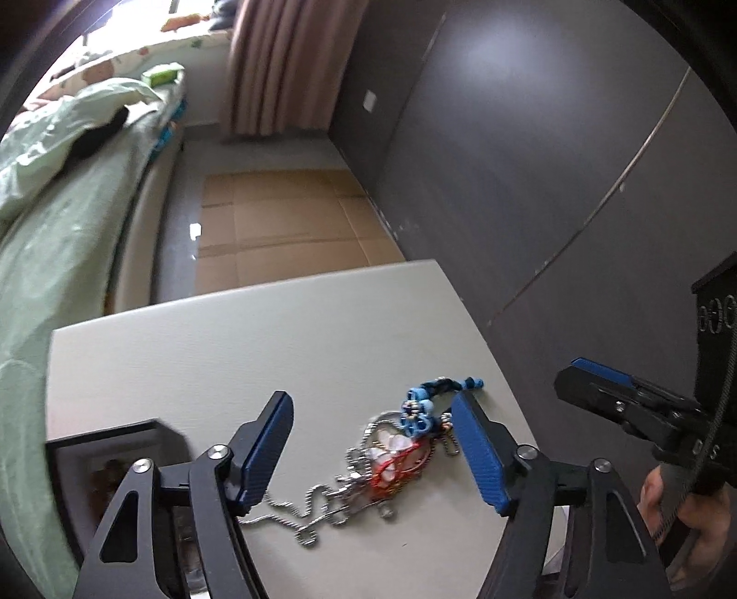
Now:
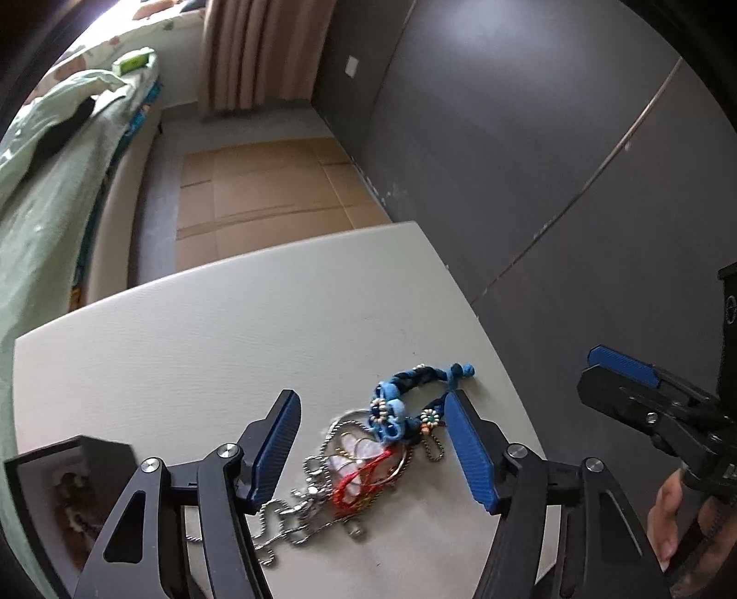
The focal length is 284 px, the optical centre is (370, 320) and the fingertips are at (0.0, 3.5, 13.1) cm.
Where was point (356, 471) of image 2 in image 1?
[390, 459]
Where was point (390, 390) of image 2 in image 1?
[421, 392]
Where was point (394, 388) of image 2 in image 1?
[424, 391]
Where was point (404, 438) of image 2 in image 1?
[431, 432]
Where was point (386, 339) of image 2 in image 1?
[413, 356]
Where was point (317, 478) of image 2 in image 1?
[358, 466]
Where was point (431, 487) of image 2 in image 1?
[450, 478]
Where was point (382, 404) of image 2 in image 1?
[414, 404]
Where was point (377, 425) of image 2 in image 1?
[409, 422]
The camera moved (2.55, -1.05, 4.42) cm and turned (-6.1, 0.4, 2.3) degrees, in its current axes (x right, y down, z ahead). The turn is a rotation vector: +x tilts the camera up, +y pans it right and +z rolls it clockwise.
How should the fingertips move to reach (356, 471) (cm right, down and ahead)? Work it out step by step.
Match in image 1: (390, 459)
Lens distortion: large, but it has little effect on this depth
With the camera's turn undone = (390, 459) rotated by (6.1, -0.4, -2.3) degrees = (392, 422)
Shift in y = 422 - 471 = -49 px
Pixels from centre = 422 - 320 = 102 px
Depth = (focal length * move down - pixels from centre * move ahead) / shift = (284 * (-1.05) - 102 * 4.42) / (-49) = (-298.2 - 450.84) / (-49) = -749.04 / (-49) = 15.3 cm
Right of the camera ~ -0.8 cm
Down from the camera ~ 9.0 cm
Offset = (right, down, depth) - fingertips = (-0.8, 9.0, 15.3) - (0.0, 3.5, 13.1) = (-0.8, 5.5, 2.2) cm
Between the fingers? no
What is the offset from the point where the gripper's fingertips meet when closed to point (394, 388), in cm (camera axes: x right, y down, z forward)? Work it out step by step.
Match in image 1: (424, 391)
Lens distortion: small
With the camera's turn undone = (424, 391) rotated by (6.1, -0.4, -2.3) degrees = (423, 357)
Shift in y = 357 - 388 = -31 px
Pixels from centre = 357 - 320 = 37 px
Depth = (focal length * move down - pixels from centre * move ahead) / shift = (284 * (-1.05) - 37 * 4.42) / (-31) = (-298.2 - 163.54) / (-31) = -461.74 / (-31) = 14.9 cm
Right of the camera = (x - centre x) * depth / focal length = (394 - 370) * 14.9 / 284 = 1.3 cm
Down from the camera = (y - centre y) * depth / focal length = (388 - 320) * 14.9 / 284 = 3.6 cm
Offset = (right, down, depth) - fingertips = (1.3, 3.6, 14.9) - (0.0, 3.5, 13.1) = (1.3, 0.1, 1.8) cm
Between the fingers? no
